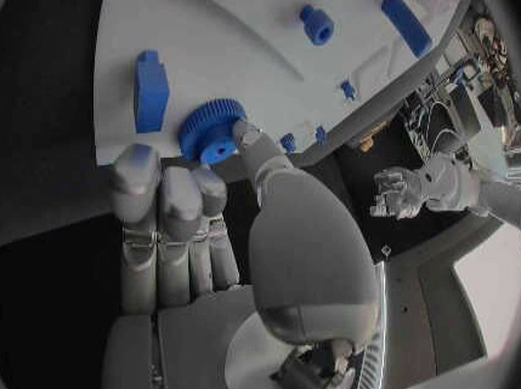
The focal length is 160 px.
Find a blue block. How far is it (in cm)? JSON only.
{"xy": [151, 90], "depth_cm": 5.1}
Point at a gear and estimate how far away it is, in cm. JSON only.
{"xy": [210, 129], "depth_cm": 11.7}
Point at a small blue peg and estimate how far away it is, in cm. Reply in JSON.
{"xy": [316, 24], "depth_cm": 5.4}
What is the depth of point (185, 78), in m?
0.083
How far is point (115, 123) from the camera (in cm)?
8.1
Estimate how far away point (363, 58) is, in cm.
12.6
